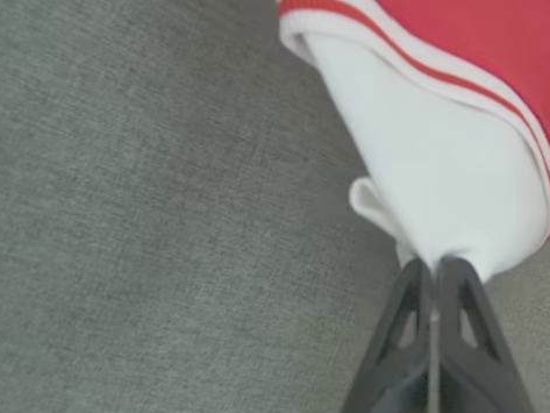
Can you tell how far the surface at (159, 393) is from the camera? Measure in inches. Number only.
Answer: 6.1
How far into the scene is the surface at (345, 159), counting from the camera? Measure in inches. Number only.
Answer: 7.1
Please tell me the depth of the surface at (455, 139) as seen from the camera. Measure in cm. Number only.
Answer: 13.8
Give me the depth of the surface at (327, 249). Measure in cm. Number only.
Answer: 17.7
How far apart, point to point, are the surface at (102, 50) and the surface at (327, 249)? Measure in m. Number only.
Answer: 0.080
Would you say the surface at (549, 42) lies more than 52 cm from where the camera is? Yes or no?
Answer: no
